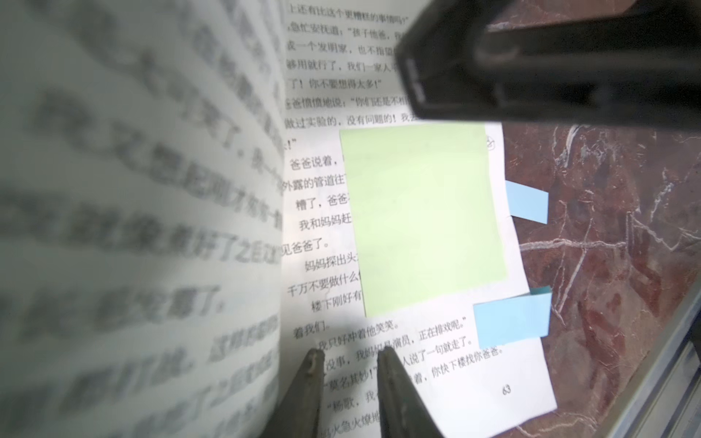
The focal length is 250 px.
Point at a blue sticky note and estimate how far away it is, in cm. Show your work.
Pixel: (527, 198)
Edges: (522, 218), (530, 187)
Size in pixels = √((530 − 522)² + (218 − 187)²) = 32 px
Real size ≈ 2.1 cm
Distance = focal length × real size / size in pixels = 250 × 2.1 / 32 = 16.4 cm
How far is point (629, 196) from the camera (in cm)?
20.7
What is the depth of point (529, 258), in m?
0.16
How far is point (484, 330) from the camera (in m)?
0.14
